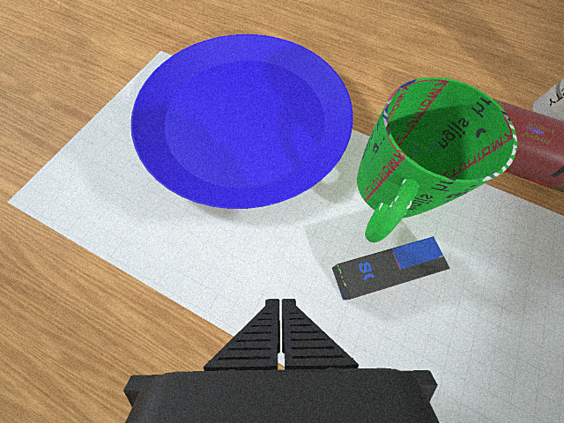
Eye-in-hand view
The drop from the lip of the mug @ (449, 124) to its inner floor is 0.075 m.
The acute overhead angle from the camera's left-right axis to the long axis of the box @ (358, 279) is 16°.
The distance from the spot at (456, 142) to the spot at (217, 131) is 0.206 m.
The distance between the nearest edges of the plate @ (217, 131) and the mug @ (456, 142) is 0.016 m.
